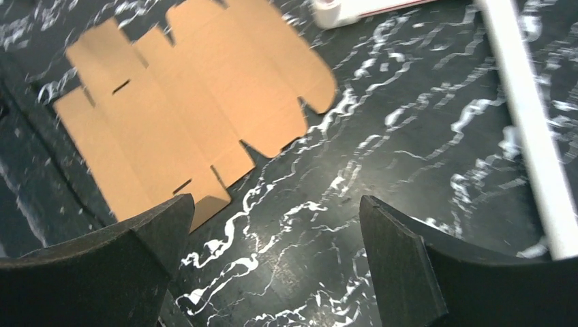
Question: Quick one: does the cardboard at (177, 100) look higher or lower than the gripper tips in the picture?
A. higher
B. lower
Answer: A.

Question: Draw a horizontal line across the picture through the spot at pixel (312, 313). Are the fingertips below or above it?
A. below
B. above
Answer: B.

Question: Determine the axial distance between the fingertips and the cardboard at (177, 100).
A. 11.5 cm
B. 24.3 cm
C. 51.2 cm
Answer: B.

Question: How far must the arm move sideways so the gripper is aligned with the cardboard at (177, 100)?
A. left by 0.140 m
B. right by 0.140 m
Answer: A.

